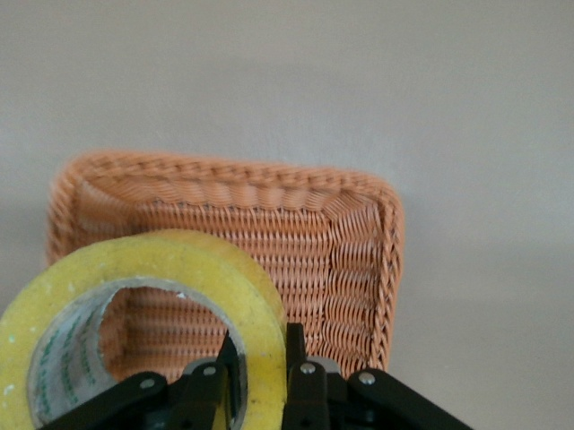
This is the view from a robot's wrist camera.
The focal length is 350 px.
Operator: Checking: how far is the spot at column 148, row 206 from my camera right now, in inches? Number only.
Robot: 11.1
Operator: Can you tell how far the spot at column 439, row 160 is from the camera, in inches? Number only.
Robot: 12.5
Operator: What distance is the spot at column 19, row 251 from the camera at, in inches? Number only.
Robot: 10.9
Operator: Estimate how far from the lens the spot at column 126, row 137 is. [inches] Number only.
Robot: 11.1
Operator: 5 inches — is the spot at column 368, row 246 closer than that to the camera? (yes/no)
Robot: no
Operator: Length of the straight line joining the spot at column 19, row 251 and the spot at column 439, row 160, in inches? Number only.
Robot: 14.5
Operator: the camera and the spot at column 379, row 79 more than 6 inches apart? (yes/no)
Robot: yes
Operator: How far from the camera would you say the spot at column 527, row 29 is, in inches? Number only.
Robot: 12.7
